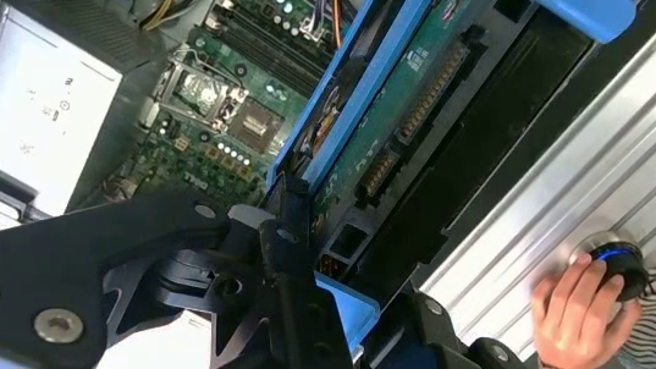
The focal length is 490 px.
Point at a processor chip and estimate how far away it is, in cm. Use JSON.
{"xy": [257, 125], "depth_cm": 47.1}
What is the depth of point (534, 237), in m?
0.54
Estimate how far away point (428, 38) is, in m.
0.12
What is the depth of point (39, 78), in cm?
31.9
